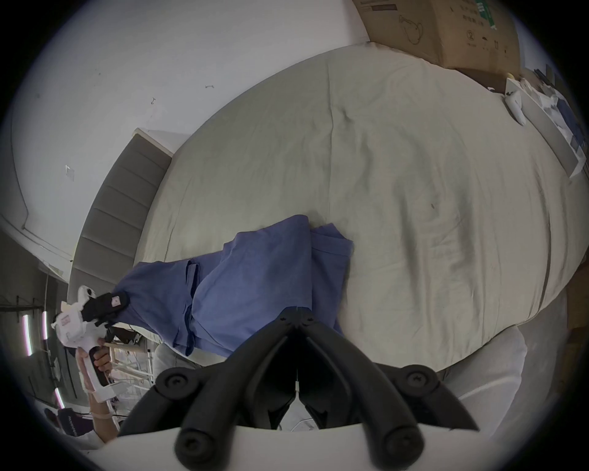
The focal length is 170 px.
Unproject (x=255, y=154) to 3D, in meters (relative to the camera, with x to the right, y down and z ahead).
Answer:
(-0.089, -0.185, 0.363)

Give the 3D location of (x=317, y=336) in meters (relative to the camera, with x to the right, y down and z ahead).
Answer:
(0.010, 0.046, 0.070)

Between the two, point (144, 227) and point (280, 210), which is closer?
point (280, 210)

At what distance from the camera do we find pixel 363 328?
15.7 centimetres

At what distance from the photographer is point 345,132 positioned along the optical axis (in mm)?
263

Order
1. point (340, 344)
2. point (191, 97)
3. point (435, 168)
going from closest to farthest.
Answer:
point (340, 344), point (435, 168), point (191, 97)

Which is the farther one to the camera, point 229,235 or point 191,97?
point 191,97

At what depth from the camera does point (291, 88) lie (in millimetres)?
450

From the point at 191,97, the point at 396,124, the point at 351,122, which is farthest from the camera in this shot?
the point at 191,97

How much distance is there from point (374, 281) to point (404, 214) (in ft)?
0.280

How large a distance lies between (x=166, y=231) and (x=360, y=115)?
62.3 centimetres

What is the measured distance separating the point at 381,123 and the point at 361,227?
19.8cm

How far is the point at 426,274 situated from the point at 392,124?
24.4 cm

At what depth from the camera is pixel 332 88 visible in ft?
1.126

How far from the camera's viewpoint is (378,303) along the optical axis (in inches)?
6.28

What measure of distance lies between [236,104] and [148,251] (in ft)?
2.544

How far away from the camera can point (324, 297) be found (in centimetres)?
17.7

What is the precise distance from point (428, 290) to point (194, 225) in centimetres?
46.3

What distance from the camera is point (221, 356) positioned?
8.55 inches

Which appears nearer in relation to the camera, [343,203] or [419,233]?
[419,233]

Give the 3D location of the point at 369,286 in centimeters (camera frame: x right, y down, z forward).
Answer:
(8.0, 5.4, 17.1)

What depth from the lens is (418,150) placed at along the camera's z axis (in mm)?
190

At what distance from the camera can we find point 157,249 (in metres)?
0.478
